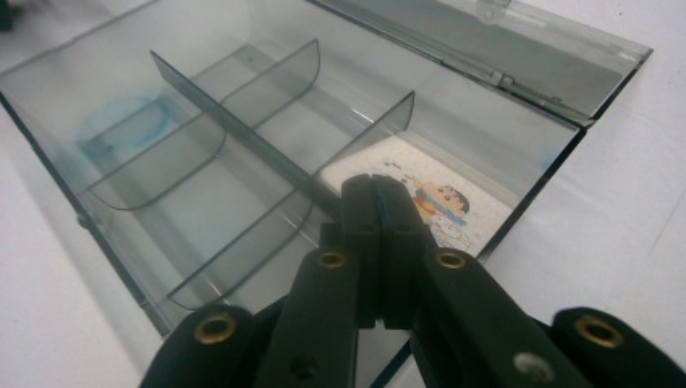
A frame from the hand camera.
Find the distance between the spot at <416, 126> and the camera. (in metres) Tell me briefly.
0.17 metres, roughly.
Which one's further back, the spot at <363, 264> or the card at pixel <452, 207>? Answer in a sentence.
The card at pixel <452, 207> lies farther out.
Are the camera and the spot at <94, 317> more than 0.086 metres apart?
yes
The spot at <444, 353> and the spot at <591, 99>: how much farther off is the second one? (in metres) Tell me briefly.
0.11 metres farther.
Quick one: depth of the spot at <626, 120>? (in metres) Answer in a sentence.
The spot at <626, 120> sits about 0.16 metres away.
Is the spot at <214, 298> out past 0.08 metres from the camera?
yes
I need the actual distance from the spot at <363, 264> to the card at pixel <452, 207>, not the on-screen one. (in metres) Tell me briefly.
Around 0.06 metres, point to point.
